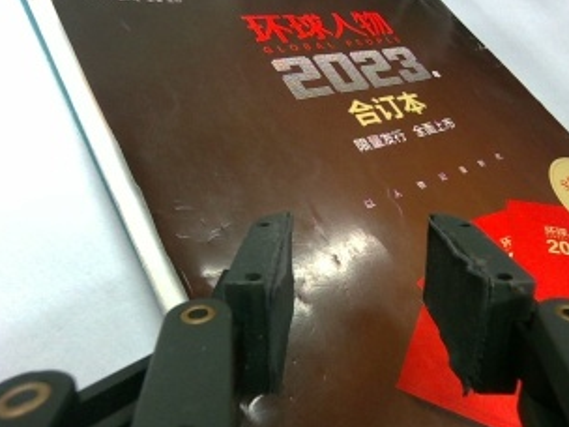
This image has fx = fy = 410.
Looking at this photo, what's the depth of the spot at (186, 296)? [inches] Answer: The camera is 4.2 in from the spot at (186, 296).
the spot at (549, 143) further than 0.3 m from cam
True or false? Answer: false
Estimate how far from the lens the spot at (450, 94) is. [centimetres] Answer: Roughly 18.7 cm from the viewpoint.
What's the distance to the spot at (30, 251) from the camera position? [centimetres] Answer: Approximately 10.6 cm.
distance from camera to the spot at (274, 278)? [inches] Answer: The camera is 2.9 in from the spot at (274, 278).
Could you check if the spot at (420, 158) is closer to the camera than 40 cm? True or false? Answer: true
